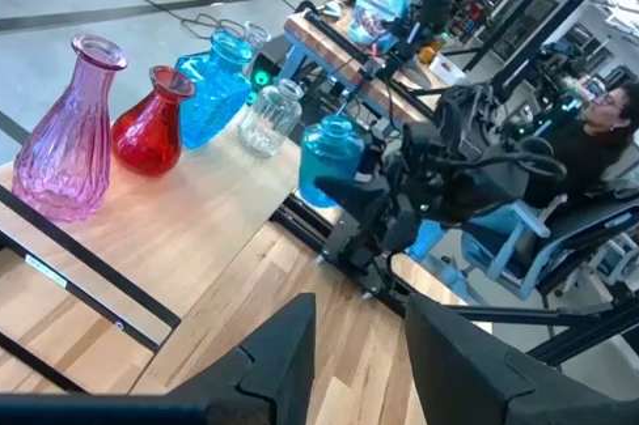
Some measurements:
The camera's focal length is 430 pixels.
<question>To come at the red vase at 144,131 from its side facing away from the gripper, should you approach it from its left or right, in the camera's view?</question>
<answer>left</answer>
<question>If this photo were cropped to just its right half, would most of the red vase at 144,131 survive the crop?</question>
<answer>no</answer>
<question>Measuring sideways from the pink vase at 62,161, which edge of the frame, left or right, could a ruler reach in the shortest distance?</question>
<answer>left</answer>
